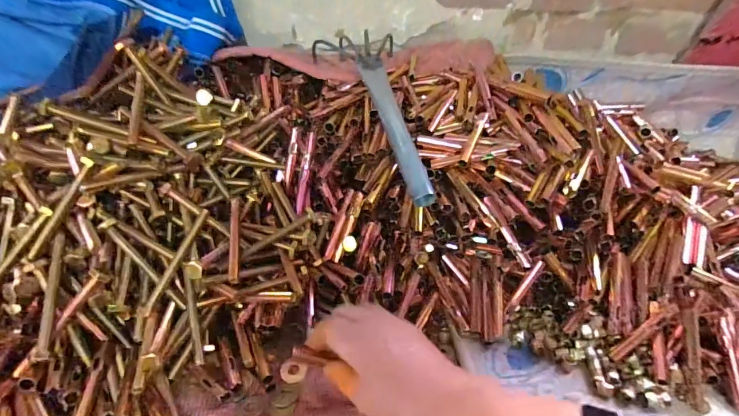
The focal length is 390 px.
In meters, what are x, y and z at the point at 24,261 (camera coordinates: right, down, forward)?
(-0.299, 0.046, 0.340)

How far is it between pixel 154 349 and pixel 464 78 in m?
0.461

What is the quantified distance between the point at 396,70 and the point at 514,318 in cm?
33.9

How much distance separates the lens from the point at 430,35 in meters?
0.612

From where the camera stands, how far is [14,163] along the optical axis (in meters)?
0.359

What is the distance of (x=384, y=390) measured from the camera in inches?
10.86

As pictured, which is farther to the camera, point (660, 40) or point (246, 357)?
point (660, 40)

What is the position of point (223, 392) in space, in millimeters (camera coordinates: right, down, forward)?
(-128, 161, 344)

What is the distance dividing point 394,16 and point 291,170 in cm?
31.1

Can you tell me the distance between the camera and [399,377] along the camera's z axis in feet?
0.899

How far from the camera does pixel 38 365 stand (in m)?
0.324

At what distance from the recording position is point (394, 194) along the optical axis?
0.431 metres

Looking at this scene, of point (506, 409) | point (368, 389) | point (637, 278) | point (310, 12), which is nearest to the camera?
point (506, 409)

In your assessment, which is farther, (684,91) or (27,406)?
(684,91)

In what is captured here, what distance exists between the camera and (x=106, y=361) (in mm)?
350

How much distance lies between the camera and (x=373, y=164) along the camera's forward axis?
18.45 inches

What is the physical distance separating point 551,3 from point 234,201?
54.8 centimetres

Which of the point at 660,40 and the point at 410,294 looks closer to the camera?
the point at 410,294

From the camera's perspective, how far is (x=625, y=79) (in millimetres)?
614

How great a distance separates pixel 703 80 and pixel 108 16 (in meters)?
0.847

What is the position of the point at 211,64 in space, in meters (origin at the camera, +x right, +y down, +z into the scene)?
(-0.207, -0.188, 0.513)

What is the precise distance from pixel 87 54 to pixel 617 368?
0.671m

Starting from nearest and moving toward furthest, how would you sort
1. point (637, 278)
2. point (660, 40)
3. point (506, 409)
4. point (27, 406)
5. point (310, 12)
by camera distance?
point (506, 409) < point (27, 406) < point (637, 278) < point (310, 12) < point (660, 40)
